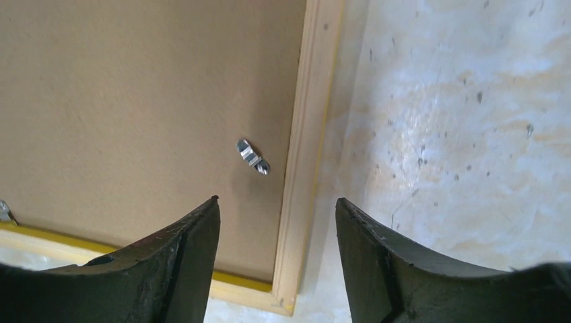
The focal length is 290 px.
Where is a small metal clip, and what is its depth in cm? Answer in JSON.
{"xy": [256, 161], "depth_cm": 16.9}
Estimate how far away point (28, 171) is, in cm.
20.0
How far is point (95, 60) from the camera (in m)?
0.166
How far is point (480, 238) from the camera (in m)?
0.163
